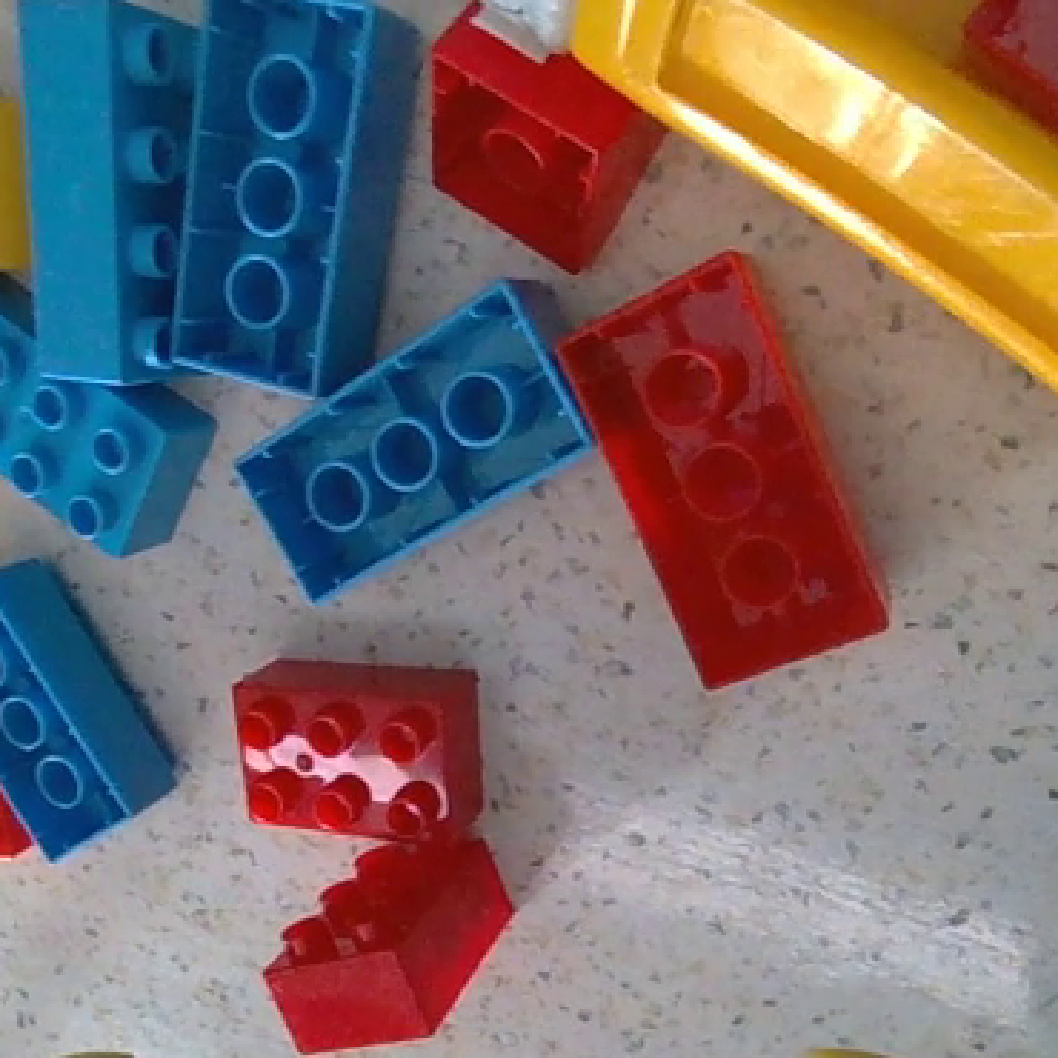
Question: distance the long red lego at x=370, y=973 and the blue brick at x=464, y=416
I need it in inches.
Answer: 4.0 inches

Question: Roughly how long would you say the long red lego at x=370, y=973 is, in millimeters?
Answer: 56 millimeters

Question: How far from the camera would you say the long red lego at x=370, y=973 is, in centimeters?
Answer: 20.7 centimeters

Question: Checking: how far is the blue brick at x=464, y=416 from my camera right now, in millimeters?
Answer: 196 millimeters

